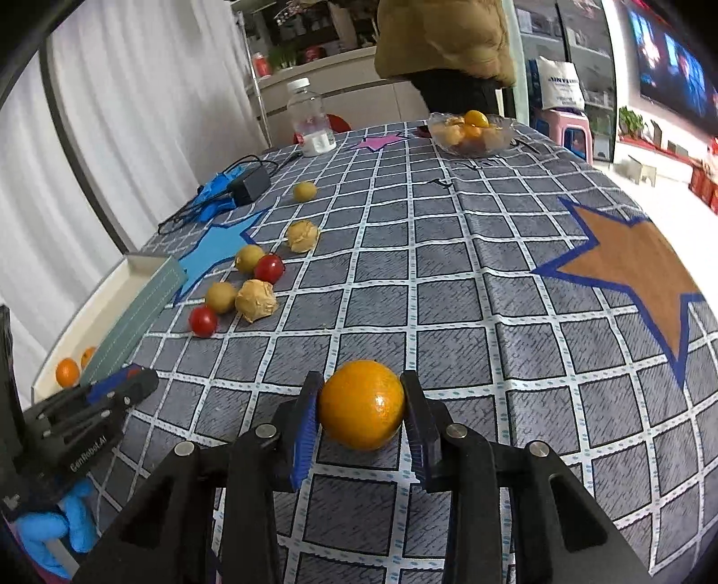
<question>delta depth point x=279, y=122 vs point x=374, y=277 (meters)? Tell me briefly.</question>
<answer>1.123 metres farther.</answer>
